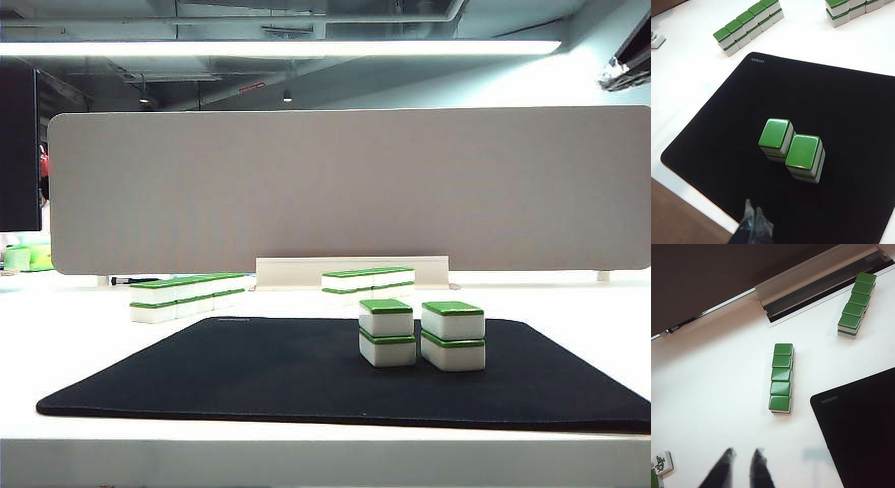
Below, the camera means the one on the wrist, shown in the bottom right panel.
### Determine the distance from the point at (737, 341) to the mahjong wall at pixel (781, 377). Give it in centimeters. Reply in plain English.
The actual distance between the point at (737, 341) and the mahjong wall at pixel (781, 377) is close to 20.3 centimeters.

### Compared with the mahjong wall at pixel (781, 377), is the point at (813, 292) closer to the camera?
No.

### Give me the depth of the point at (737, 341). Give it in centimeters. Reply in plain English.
The z-distance from the camera to the point at (737, 341) is 65.5 centimeters.

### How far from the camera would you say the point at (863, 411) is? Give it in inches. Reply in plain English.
The point at (863, 411) has a depth from the camera of 19.3 inches.

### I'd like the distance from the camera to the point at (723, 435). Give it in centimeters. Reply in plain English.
Seen from the camera, the point at (723, 435) lies at a depth of 54.1 centimeters.

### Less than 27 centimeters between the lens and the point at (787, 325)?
No.

